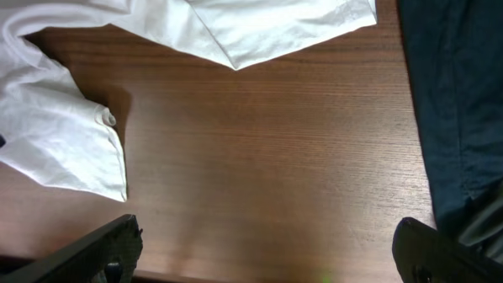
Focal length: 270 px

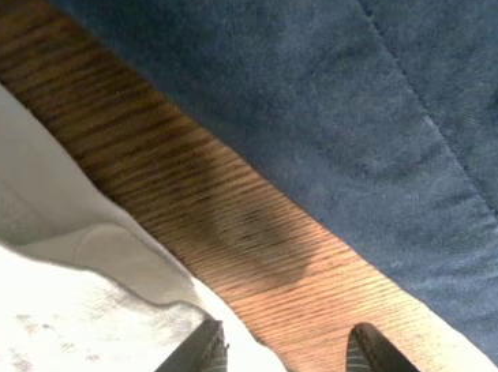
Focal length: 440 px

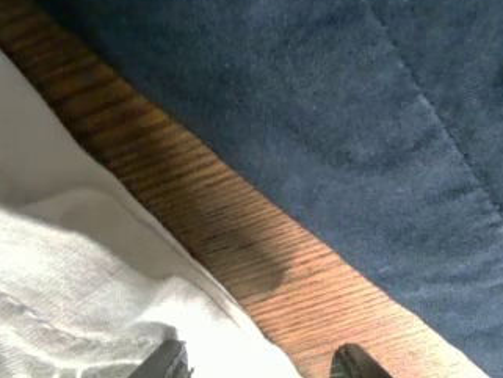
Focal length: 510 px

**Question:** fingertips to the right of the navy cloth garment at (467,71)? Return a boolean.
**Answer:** false

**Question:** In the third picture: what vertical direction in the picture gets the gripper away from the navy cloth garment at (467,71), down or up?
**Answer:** down

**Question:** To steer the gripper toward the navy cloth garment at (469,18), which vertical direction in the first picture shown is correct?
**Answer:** up

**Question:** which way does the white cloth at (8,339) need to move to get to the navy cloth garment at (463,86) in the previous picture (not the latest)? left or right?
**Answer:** right

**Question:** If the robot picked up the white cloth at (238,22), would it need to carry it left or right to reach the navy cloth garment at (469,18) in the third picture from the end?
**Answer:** right

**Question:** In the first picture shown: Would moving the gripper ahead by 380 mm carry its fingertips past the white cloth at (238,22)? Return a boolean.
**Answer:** true

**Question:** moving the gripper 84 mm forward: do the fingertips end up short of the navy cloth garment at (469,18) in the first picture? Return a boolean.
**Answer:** true

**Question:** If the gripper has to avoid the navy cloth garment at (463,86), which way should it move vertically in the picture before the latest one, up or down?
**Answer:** down

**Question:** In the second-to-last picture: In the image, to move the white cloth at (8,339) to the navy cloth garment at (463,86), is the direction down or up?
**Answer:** up

